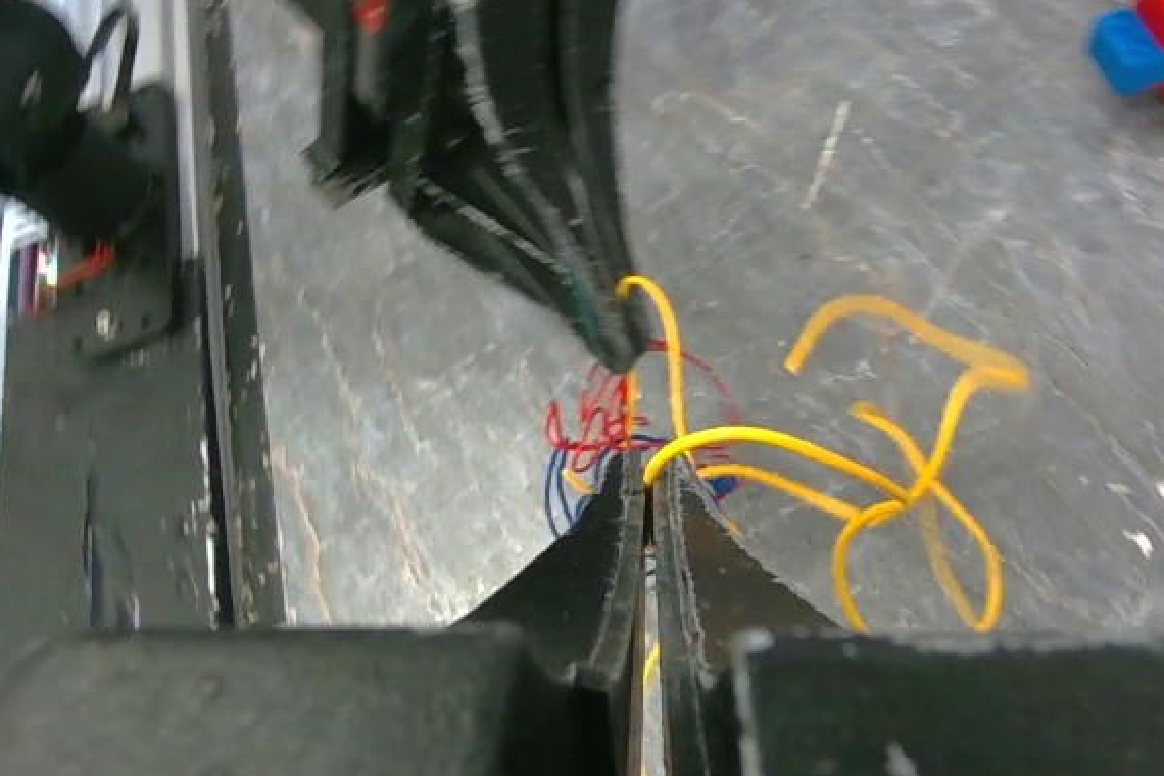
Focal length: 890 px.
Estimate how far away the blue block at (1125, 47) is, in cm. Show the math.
True size ≈ 3.8 cm
Endpoints: (1105, 15), (1150, 86)
Size in the image = sqrt((1150 - 1105)^2 + (86 - 15)^2) = 84 px
Distance from the camera = focal length * true size / size in the image = 890 * 3.8 / 84 = 40.3 cm
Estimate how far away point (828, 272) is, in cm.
42.0
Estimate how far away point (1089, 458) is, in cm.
36.0
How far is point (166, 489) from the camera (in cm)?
43.4
